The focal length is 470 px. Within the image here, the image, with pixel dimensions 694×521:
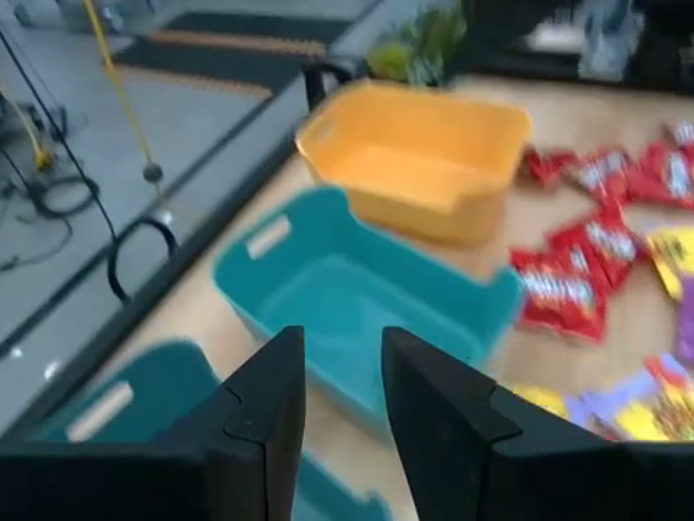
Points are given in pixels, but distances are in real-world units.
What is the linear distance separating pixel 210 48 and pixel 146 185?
4.880 feet

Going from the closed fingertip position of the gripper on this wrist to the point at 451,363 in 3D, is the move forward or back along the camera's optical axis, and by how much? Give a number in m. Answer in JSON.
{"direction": "back", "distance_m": 0.025}

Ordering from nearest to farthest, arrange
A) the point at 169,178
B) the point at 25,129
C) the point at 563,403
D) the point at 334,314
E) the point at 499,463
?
the point at 499,463, the point at 563,403, the point at 334,314, the point at 169,178, the point at 25,129

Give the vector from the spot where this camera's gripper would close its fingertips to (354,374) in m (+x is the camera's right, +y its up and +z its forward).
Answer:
(0.004, -0.067, 0.253)

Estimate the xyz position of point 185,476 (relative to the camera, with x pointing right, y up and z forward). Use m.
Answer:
(-0.012, -0.016, 0.033)

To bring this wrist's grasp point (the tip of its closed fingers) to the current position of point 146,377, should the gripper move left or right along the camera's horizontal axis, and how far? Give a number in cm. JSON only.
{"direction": "left", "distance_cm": 14.0}

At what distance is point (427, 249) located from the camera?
455 millimetres

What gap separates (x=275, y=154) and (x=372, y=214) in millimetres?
168

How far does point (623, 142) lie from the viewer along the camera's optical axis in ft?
1.780

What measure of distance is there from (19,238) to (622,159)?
2.186 m

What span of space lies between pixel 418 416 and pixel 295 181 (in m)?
0.484

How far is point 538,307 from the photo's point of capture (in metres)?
0.383

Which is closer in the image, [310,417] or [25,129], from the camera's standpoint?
[310,417]

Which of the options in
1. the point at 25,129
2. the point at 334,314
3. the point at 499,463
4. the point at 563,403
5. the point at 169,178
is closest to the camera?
the point at 499,463

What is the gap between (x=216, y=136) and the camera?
2.273m

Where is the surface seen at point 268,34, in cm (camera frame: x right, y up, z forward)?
(-53.2, 151.7, 311.2)

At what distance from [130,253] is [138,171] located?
65.2cm

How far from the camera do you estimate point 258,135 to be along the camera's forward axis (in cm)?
223.4

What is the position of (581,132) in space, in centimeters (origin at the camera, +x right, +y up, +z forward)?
(27.0, 14.8, 56.3)

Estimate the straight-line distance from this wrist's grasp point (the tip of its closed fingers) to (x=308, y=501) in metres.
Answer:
0.238

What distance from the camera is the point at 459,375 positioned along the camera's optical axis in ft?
0.261

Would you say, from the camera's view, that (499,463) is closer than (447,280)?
Yes

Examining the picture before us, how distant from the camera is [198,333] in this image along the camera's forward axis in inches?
16.06

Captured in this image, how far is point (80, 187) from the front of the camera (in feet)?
6.873

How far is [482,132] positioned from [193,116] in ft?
7.420

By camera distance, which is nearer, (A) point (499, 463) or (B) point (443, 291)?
(A) point (499, 463)

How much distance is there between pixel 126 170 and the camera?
2.153 meters
